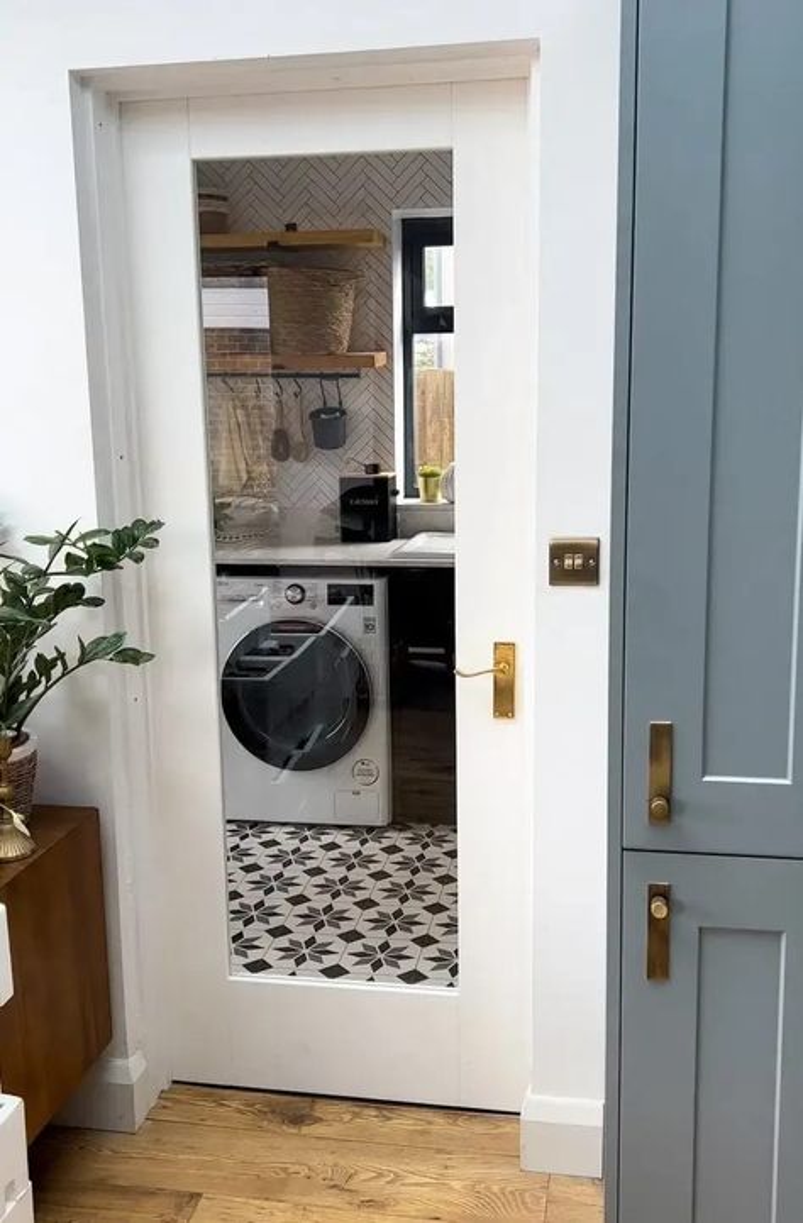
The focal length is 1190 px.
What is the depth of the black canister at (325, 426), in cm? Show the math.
Opposite edges: (328, 405), (328, 451)
Real span ≈ 9.1 cm
Span in pixels = 451 − 405 = 46 px
Depth = focal length × real span / span in pixels = 1190 × 9.1 / 46 = 235.4 cm
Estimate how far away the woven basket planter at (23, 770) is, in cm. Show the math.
Opposite edges: (24, 732), (24, 817)
Real span ≈ 15.5 cm
Span in pixels = 817 − 732 = 85 px
Depth = focal length × real span / span in pixels = 1190 × 15.5 / 85 = 217.0 cm
